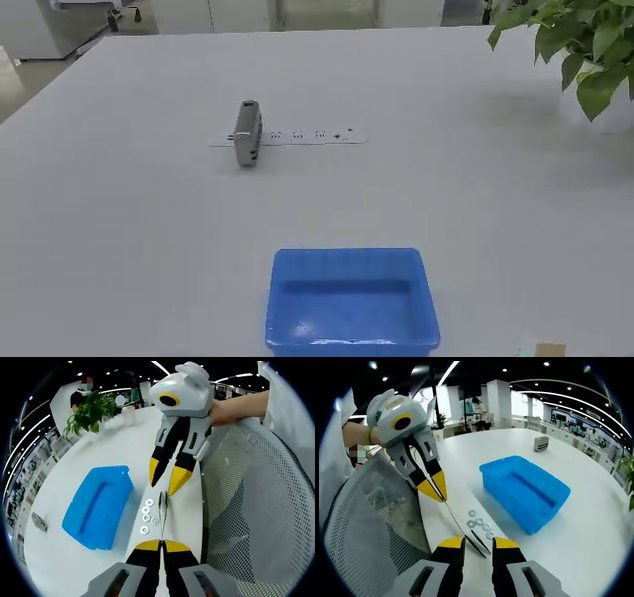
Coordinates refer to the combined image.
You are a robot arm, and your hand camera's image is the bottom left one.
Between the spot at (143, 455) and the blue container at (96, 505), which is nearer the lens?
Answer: the blue container at (96, 505)
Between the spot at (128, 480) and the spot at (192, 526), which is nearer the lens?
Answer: the spot at (192, 526)
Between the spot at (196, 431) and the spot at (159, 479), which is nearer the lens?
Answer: the spot at (196, 431)
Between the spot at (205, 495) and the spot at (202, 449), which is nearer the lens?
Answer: the spot at (202, 449)
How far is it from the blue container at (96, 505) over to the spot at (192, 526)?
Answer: 21.4 centimetres
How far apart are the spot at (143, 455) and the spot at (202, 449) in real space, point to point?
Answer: 22.0 centimetres
